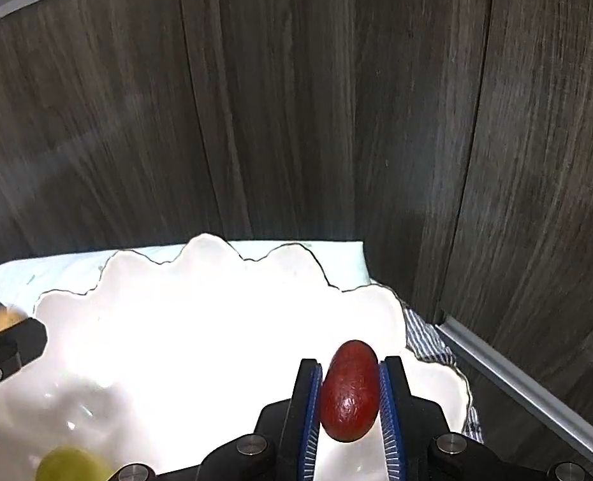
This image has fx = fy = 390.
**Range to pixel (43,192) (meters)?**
0.432

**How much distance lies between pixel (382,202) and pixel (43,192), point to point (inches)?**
16.5

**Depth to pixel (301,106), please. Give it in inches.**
14.9

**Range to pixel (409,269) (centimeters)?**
34.1

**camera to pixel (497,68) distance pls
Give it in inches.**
7.4

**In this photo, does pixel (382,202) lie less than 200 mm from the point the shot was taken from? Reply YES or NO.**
NO

